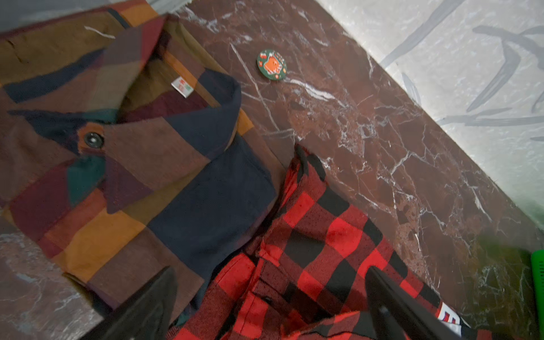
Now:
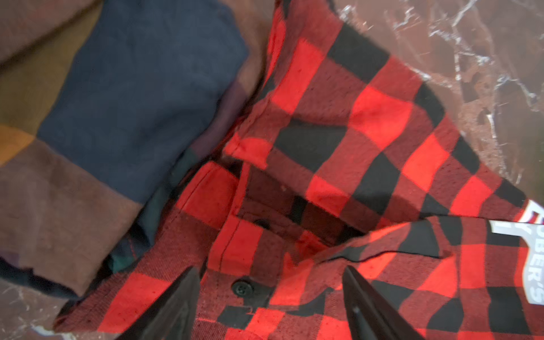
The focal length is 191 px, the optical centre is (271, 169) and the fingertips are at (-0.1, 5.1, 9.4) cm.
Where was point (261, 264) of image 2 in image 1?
[266, 331]
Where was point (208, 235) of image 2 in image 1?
[228, 304]
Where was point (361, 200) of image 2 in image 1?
[330, 290]
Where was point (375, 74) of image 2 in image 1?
[341, 213]
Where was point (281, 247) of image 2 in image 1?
[278, 320]
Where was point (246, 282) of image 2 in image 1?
out of view
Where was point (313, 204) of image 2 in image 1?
[300, 290]
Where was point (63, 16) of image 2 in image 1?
[190, 170]
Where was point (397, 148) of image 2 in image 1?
[354, 257]
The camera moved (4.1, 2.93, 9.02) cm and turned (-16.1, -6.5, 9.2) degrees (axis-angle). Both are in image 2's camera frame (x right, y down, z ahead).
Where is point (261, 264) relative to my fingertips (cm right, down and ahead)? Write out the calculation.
In image 1: (266, 331)
Lens distortion: small
Without the rotation = (266, 331) rotated by (16.1, 6.5, -9.2) degrees = (305, 253)
Shift in x = 305 − 261 = 44 px
Pixels from centre = 305 − 271 = 34 px
Depth = (focal length × move right − pixels from centre × move ahead) / shift = (191 × 4.1 − 34 × 9.02) / 44 = (783.1 − 306.68) / 44 = 476.42 / 44 = 10.8 cm
Right of the camera ≈ -0.6 cm
Down from the camera ≈ 5.0 cm
From the fingertips = (right, down, depth) − fingertips = (-0.6, 5.0, 10.8) − (-0.1, 5.1, 9.4) = (-0.5, -0.1, 1.4) cm
Is that point where the fingertips would close? maybe
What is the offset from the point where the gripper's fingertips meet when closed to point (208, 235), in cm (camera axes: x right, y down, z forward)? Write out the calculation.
In image 1: (228, 304)
Lens distortion: small
Without the rotation = (228, 304) rotated by (16.1, 6.5, -9.2) degrees = (269, 237)
Shift in x = 269 − 208 = 61 px
Pixels from centre = 269 − 271 = -2 px
Depth = (focal length × move right − pixels from centre × move ahead) / shift = (191 × 4.1 − (-2) × 9.02) / 61 = (783.1 − (-18.04)) / 61 = 801.14 / 61 = 13.1 cm
Right of the camera ≈ -4.3 cm
Down from the camera ≈ 4.2 cm
From the fingertips = (right, down, depth) − fingertips = (-4.3, 4.2, 13.1) − (-0.1, 5.1, 9.4) = (-4.2, -0.9, 3.7) cm
Is that point where the fingertips would close? no
